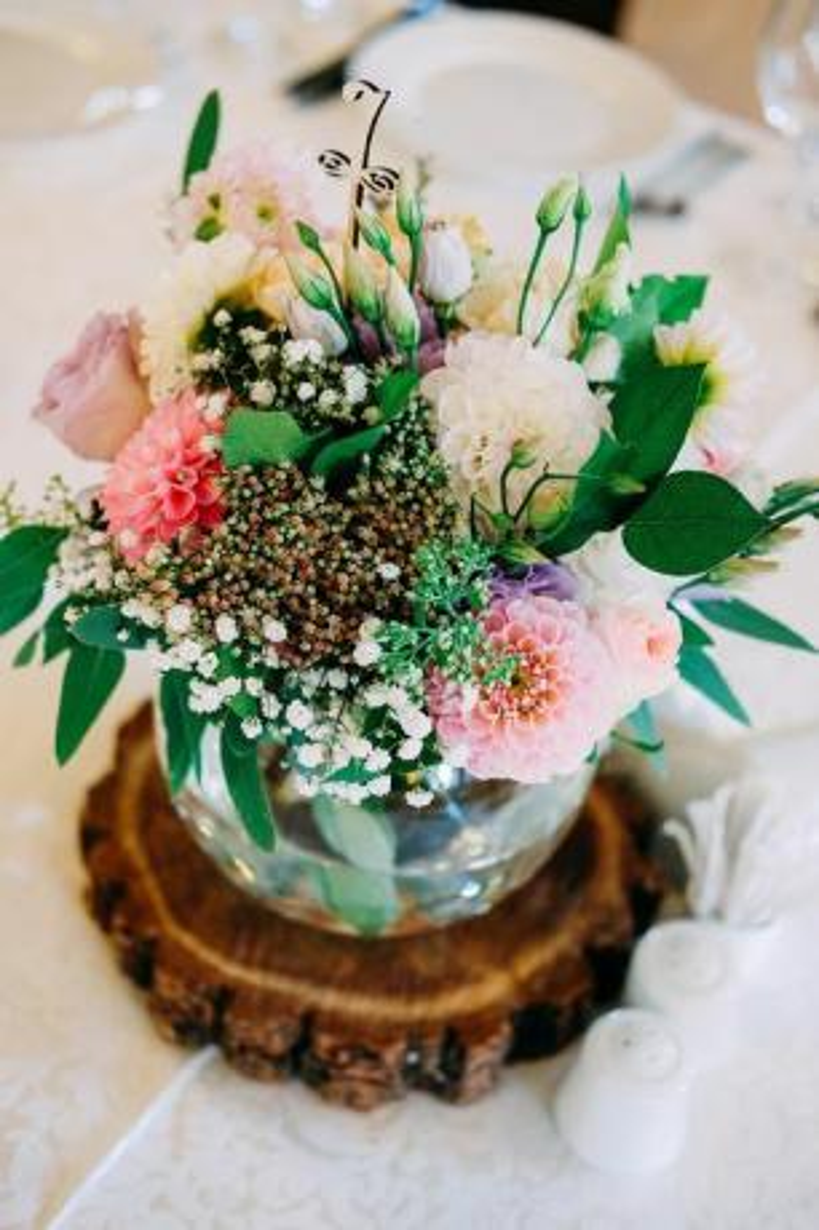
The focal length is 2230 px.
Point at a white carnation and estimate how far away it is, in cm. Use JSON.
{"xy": [512, 418], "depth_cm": 77.5}
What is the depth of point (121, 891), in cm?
95.1
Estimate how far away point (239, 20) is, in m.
1.47
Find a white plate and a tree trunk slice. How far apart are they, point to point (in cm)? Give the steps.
White plate: pixel (517, 94), depth: about 143.2 cm
Tree trunk slice: pixel (349, 977), depth: about 93.2 cm
Gap across the image: about 49.5 cm
Depth gap = 143.2 - 93.2 = 50.0 cm
Total distance = sqrt(gap across the image^2 + depth gap^2) = sqrt(49.5^2 + 50.0^2) = 70.4 cm
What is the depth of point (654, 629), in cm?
78.7
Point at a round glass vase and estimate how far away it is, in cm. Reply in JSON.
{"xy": [384, 848], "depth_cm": 91.0}
